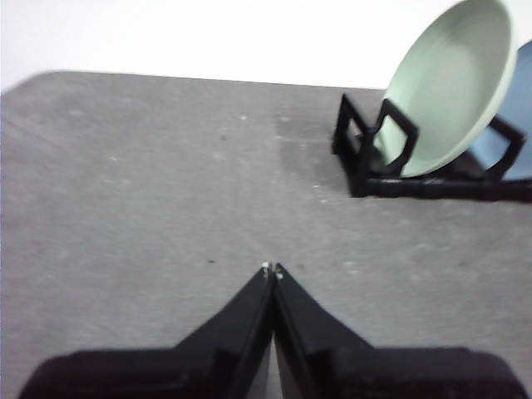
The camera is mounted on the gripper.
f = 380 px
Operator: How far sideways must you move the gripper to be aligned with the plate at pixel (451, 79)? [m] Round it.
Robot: Maybe 0.20 m right.
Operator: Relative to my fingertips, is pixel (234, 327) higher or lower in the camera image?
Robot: Pixel (234, 327) is lower in the camera image.
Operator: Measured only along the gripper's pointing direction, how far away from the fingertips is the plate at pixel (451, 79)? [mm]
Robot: Still 337 mm.
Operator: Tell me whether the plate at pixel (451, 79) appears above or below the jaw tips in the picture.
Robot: The plate at pixel (451, 79) appears above the jaw tips in the picture.
